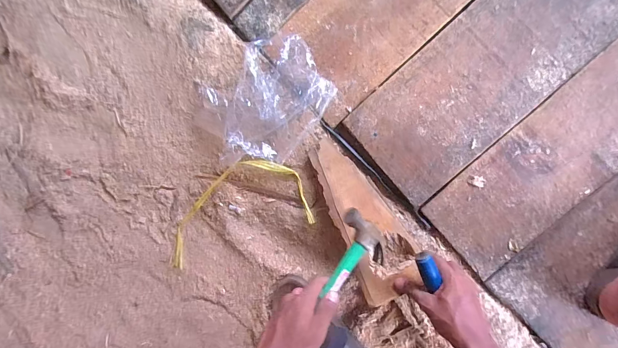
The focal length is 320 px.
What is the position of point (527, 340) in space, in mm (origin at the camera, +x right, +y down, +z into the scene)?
(345, 262, 482)

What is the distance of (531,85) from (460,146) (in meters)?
0.139

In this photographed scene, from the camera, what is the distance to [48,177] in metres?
0.631

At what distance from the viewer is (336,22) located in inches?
21.19

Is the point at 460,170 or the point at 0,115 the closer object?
the point at 460,170

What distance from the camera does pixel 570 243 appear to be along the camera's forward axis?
46.8 centimetres

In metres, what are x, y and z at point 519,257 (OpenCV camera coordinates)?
(0.329, 0.131, 0.482)

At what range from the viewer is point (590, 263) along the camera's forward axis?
46.5cm

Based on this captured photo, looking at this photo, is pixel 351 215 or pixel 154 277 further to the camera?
pixel 154 277

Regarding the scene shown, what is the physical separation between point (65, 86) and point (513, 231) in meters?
0.835

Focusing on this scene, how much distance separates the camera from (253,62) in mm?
541

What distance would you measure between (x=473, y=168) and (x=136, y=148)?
0.598 meters

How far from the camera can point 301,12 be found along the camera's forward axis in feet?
1.804

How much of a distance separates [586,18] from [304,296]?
0.581 metres

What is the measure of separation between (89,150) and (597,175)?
0.875 m

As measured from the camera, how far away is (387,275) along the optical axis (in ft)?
1.552

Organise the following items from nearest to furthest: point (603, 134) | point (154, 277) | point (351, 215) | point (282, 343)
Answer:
point (282, 343)
point (351, 215)
point (603, 134)
point (154, 277)

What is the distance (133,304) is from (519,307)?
0.682m

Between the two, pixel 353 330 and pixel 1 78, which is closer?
pixel 353 330

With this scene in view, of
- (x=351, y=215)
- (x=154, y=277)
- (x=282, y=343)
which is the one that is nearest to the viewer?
(x=282, y=343)

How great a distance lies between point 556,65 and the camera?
1.585ft

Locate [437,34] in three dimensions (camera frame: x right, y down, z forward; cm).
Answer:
(20.5, -22.1, 51.1)

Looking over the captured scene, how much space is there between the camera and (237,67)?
1.830 ft
